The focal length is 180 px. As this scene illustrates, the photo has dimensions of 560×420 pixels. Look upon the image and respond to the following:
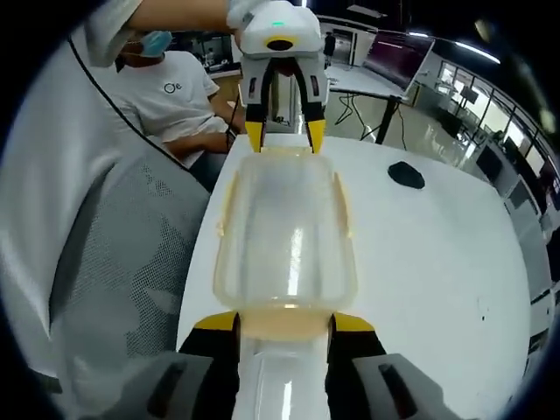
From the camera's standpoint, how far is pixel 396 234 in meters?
0.287

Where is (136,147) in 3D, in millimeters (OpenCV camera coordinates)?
(-230, -121, 206)

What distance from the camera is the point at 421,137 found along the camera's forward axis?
2100 mm

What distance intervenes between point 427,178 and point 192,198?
572 millimetres

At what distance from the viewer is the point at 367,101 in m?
2.548

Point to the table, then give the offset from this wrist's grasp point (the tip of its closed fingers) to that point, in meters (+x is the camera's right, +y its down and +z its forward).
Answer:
(420,254), offset (0.243, 0.001, 0.136)

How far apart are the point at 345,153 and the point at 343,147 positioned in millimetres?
27

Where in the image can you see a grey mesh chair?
(122,262)

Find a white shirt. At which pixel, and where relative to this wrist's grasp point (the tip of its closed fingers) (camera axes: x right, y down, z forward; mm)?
[176,95], offset (-394, -522, 344)

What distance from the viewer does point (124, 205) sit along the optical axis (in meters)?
0.191

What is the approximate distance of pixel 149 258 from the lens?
22.3 cm

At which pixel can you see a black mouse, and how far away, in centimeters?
[407,172], 34.6 centimeters

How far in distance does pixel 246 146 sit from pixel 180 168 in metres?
0.188

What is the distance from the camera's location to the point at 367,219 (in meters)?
0.304

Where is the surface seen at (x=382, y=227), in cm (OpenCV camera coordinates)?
(18.2, 0.6, 29.5)

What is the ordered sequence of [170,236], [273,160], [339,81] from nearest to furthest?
[273,160] → [170,236] → [339,81]

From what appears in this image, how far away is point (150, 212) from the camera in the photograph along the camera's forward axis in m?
0.233

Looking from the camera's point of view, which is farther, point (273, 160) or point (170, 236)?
point (170, 236)

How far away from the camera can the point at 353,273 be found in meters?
0.245

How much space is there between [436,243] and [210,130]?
2.545 feet

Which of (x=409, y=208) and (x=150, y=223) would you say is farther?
(x=409, y=208)
